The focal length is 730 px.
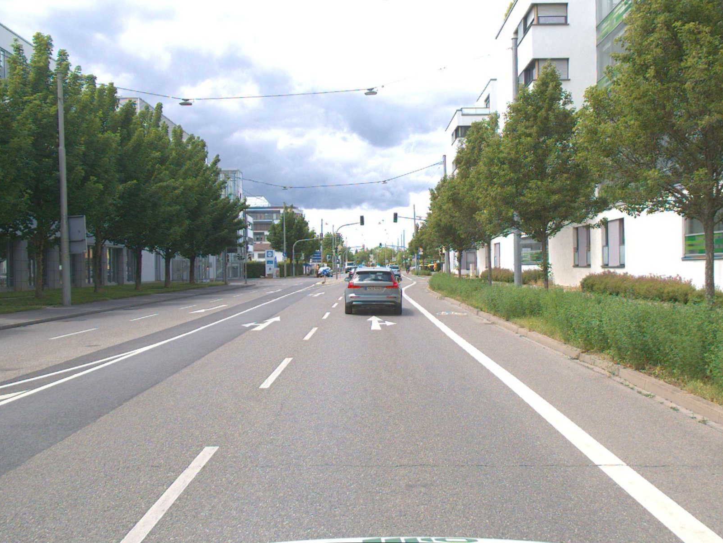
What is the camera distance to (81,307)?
29768mm

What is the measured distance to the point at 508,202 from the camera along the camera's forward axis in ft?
72.7

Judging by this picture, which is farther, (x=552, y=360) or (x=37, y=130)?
(x=37, y=130)

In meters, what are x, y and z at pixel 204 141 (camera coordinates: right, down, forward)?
(-13.99, -11.03, 65.37)

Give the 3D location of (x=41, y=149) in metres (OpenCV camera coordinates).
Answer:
(-15.10, -5.49, 34.86)

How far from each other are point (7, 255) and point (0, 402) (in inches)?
1685

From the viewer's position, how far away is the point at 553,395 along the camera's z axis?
27.9 feet

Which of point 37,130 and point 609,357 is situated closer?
point 609,357

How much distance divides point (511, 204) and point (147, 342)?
1159 centimetres

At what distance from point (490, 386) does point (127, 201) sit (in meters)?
36.0

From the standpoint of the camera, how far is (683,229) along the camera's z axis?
93.9 ft

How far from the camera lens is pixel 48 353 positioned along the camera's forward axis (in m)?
14.4

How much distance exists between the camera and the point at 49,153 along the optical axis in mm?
35181

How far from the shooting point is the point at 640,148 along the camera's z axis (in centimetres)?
1160

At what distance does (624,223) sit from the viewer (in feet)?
118

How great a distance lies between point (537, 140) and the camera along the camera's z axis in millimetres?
21963

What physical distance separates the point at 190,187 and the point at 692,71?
44.4 m

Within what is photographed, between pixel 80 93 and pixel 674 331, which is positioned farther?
pixel 80 93

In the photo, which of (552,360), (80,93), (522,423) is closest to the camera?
(522,423)

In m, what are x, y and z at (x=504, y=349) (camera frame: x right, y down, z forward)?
(2.58, 1.34, 13.14)

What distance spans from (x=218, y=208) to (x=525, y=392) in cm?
5606

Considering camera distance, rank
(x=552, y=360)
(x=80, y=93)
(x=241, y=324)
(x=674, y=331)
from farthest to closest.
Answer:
(x=80, y=93) > (x=241, y=324) > (x=552, y=360) > (x=674, y=331)

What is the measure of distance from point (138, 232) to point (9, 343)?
30796 millimetres
